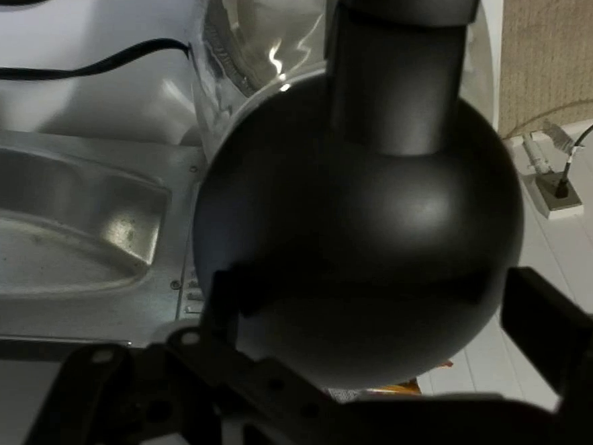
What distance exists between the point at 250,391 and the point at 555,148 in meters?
1.404

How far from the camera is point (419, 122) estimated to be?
0.131 m

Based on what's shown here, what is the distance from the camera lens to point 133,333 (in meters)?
0.265

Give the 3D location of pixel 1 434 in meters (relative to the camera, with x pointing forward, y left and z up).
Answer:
(0.314, 0.193, -0.139)

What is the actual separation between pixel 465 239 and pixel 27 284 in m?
0.237

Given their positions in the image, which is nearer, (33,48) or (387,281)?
(387,281)

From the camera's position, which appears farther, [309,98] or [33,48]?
[33,48]

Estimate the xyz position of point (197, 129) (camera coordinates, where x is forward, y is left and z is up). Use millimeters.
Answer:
(373, 76, 71)

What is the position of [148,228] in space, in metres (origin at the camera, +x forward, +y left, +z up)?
(0.308, 0.094, -0.004)

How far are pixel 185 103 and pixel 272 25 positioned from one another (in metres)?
0.088

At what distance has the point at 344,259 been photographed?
0.141 meters

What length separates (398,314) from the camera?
14.7 centimetres

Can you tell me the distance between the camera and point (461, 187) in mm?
140

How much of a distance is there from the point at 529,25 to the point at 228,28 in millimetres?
1103

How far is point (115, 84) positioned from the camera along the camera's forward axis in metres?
0.349

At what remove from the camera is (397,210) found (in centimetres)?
13.7

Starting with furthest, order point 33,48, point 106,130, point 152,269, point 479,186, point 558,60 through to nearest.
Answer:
point 558,60 → point 106,130 → point 33,48 → point 152,269 → point 479,186

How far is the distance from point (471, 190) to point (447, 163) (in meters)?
0.011

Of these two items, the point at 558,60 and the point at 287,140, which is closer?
the point at 287,140

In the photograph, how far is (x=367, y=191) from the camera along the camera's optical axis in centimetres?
13.7

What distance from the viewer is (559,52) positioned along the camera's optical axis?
122.0cm

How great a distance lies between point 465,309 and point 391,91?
0.070 meters

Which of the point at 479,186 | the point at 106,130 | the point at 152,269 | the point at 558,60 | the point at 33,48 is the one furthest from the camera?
the point at 558,60
